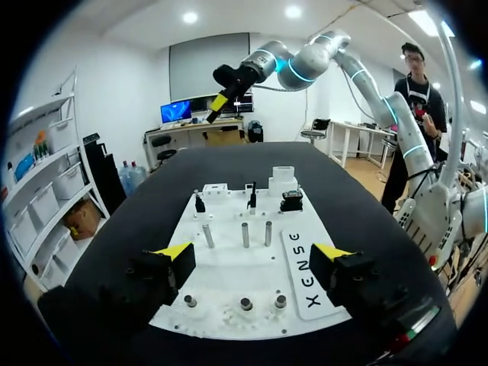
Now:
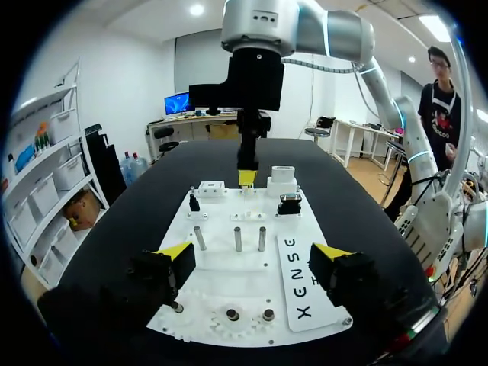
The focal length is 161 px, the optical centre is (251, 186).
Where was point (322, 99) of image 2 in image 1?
[317, 102]
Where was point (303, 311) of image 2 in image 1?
[313, 300]
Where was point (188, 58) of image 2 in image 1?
[183, 66]
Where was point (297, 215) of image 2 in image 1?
[299, 211]
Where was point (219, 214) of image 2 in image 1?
[224, 214]
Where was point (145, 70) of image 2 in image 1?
[140, 79]
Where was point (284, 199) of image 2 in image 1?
[286, 196]
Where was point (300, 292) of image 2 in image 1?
[308, 282]
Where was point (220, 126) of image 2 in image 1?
[217, 132]
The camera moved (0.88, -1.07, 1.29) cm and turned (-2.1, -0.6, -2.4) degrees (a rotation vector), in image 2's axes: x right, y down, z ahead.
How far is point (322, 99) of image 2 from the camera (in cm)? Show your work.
In image 1: (317, 102)
Lens distortion: too large to triangulate
Depth by eye ≈ 239.2 cm
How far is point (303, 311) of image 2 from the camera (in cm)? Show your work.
In image 1: (313, 300)
Lens distortion: too large to triangulate
Depth by eye ≈ 12.7 cm
